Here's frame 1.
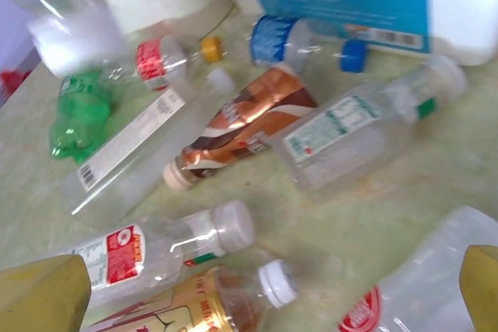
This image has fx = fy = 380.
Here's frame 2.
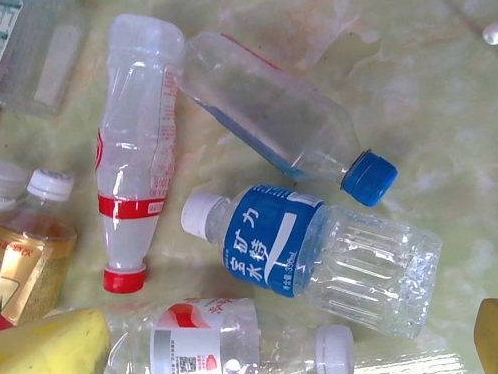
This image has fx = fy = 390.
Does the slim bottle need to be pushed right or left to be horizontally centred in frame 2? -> left
